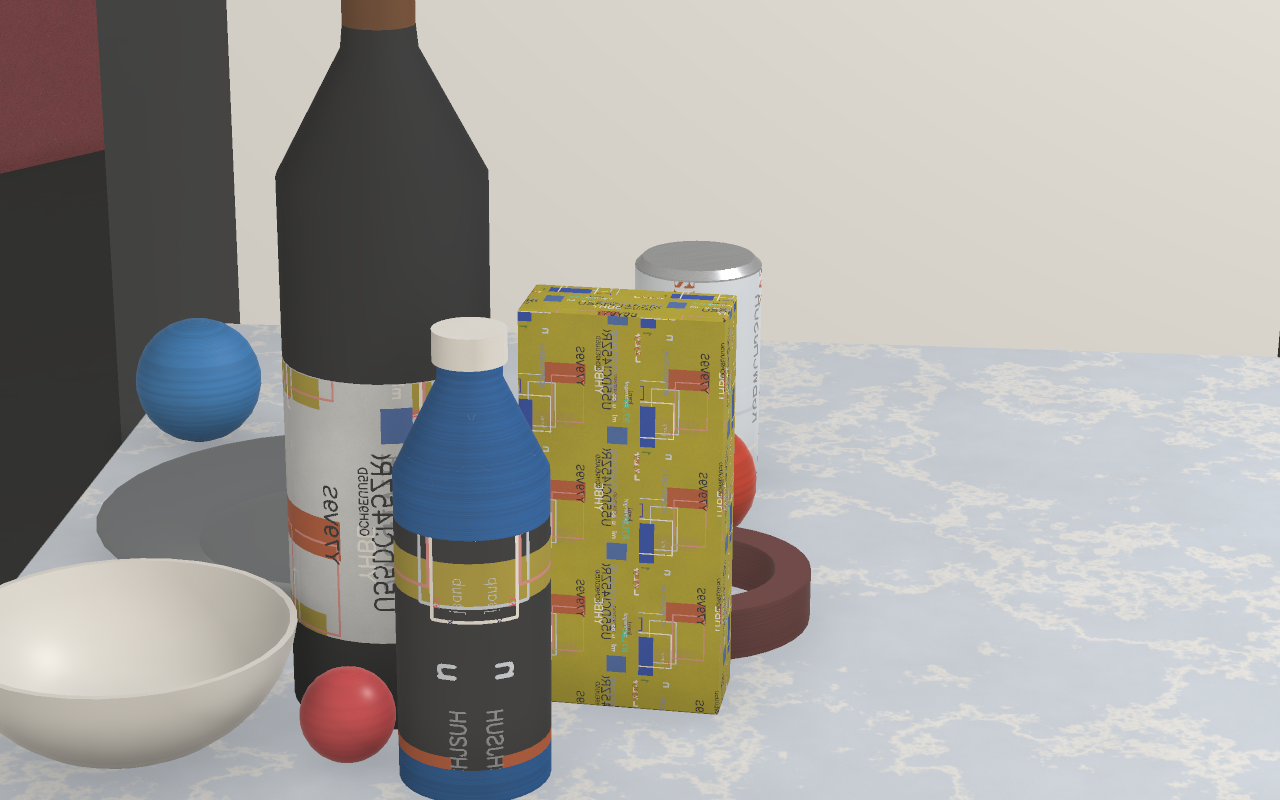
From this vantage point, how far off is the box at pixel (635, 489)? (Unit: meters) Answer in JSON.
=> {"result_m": 1.14}
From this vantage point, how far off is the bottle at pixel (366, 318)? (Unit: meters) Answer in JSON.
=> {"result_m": 1.10}
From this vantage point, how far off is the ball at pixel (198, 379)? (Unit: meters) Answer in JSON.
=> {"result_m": 1.46}
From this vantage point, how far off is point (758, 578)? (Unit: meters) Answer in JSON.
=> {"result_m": 1.29}
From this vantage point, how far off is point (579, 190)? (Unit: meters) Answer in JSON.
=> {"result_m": 1.77}
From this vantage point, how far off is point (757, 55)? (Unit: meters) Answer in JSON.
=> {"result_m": 1.73}
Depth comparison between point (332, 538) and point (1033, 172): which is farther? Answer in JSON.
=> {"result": "point (1033, 172)"}
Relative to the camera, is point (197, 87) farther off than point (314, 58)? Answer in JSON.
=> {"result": true}
